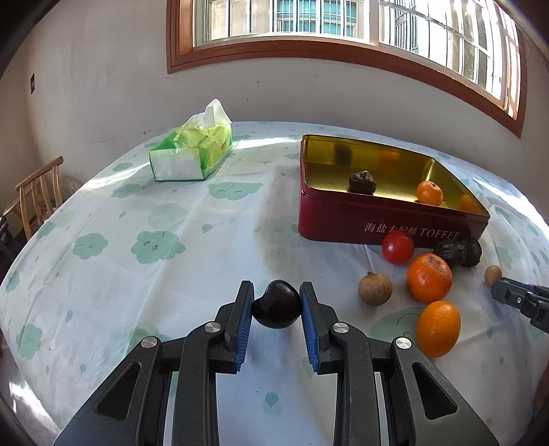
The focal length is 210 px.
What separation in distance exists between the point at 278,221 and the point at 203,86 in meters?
0.712

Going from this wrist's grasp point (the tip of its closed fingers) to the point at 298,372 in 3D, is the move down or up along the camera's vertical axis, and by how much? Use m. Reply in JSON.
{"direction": "down", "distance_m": 0.047}

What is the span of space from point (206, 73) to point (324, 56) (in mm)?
413

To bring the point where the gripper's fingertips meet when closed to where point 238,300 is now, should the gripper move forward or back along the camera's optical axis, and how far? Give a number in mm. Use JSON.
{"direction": "back", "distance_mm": 29}

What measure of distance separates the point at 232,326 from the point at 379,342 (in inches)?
2.42

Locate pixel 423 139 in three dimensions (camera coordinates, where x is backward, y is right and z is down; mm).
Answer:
(-564, 531, -334)

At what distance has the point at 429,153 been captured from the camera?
460mm

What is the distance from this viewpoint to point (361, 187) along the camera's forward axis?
24.6 cm

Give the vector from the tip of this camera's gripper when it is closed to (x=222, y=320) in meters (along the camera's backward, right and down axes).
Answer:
(0.045, -0.023, 0.005)

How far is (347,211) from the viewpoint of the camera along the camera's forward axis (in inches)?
6.58

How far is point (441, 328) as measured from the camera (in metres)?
0.091

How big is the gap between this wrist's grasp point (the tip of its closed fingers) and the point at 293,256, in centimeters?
5.0

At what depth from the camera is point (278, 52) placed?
494 millimetres

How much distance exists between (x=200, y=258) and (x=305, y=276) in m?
0.089

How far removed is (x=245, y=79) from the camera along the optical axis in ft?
1.900

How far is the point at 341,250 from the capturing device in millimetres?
182

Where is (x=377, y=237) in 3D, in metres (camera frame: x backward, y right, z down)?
(-0.180, 0.095, 0.005)

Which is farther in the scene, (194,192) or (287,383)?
(194,192)

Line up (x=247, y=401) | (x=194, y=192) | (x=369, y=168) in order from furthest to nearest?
(x=369, y=168), (x=194, y=192), (x=247, y=401)

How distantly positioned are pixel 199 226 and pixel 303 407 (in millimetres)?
182

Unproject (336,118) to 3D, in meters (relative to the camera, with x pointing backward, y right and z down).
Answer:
(-0.614, 0.205, -0.380)

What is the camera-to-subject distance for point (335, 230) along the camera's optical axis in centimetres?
18.1

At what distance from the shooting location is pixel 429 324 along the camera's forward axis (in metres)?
0.099

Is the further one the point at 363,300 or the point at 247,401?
the point at 363,300

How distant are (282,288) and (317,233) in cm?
8.9

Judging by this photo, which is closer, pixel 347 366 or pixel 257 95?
pixel 347 366

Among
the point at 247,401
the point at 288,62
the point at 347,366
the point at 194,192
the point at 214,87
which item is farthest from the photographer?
the point at 214,87
